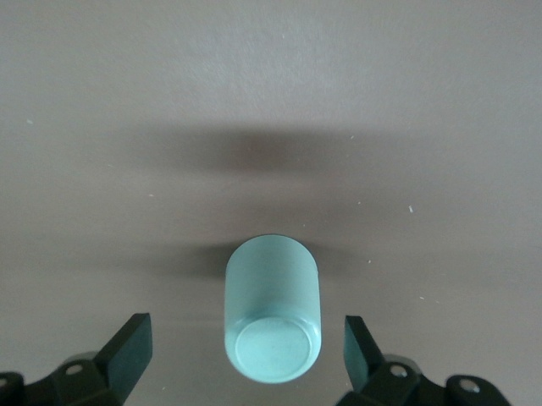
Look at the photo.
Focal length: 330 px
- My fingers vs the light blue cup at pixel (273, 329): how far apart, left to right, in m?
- It's 0.011 meters right.
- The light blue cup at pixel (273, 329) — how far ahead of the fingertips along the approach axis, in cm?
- 0.9 centimeters ahead.
